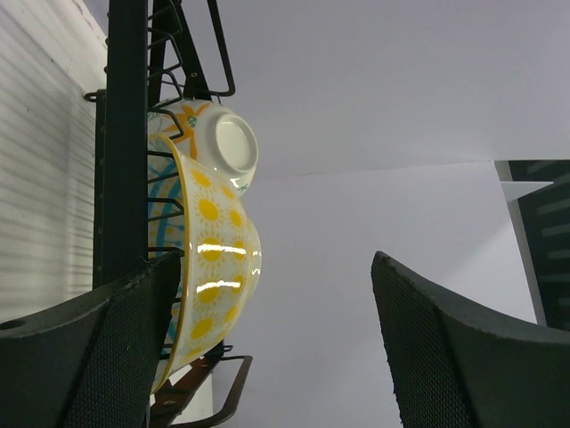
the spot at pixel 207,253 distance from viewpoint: 13.4cm
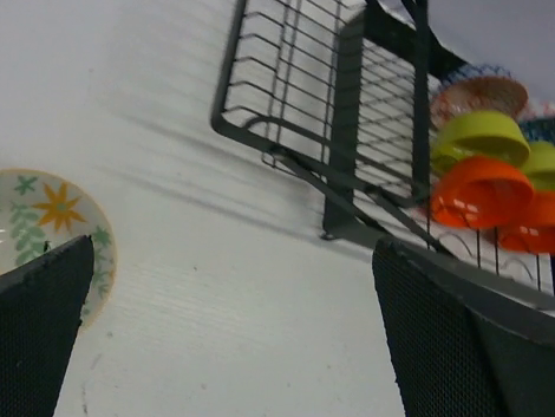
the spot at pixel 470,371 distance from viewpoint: 8.5cm
